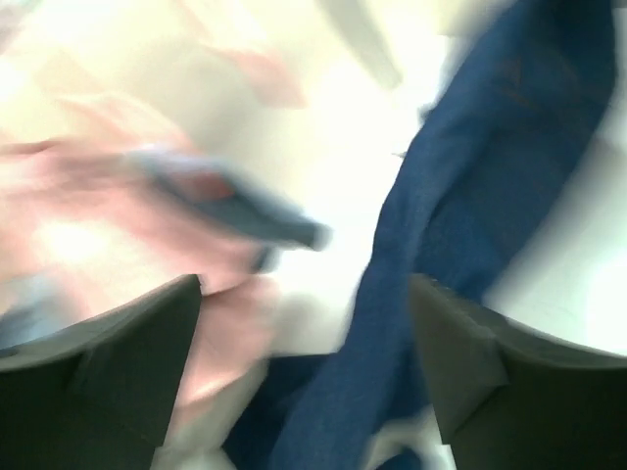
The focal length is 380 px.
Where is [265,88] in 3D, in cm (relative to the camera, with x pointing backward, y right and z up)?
(-72.5, -9.7, 28.8)

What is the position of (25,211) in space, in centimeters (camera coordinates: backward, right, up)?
(-30.2, -23.2, 2.4)

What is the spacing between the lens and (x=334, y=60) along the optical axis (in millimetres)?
789

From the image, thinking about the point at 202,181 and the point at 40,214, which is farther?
the point at 202,181

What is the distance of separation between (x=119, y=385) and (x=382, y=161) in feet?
2.500

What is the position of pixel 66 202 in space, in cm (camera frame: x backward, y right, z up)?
(-32.0, -21.1, 3.2)

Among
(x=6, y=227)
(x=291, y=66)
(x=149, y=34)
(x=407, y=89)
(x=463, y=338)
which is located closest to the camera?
(x=463, y=338)

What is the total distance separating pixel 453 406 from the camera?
3.76 inches

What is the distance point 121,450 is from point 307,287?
62.9cm

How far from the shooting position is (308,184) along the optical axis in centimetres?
84.2

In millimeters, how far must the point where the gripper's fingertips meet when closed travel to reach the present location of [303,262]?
609

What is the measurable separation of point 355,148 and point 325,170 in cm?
9.2

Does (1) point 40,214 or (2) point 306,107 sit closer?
(1) point 40,214

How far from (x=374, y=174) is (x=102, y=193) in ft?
1.806

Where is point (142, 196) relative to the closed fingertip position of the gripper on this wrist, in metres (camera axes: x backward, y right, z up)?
(-0.214, -0.160, 0.058)

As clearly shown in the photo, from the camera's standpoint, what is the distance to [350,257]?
694mm

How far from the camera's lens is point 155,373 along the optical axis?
0.341 feet

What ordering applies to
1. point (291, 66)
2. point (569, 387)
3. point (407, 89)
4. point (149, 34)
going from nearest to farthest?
point (569, 387) → point (149, 34) → point (291, 66) → point (407, 89)

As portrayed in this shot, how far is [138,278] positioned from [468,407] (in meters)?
0.265

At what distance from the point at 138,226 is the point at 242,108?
451 millimetres

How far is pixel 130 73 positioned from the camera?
0.589 m

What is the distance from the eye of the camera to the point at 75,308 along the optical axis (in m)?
0.262

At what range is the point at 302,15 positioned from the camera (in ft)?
2.355

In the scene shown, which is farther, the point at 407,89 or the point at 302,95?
the point at 407,89

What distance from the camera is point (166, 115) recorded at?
2.108 feet

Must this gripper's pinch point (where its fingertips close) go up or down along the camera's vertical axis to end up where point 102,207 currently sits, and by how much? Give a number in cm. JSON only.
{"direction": "up", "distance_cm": 4.5}

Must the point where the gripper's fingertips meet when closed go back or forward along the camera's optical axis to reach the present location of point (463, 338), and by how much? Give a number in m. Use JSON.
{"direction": "back", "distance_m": 0.062}
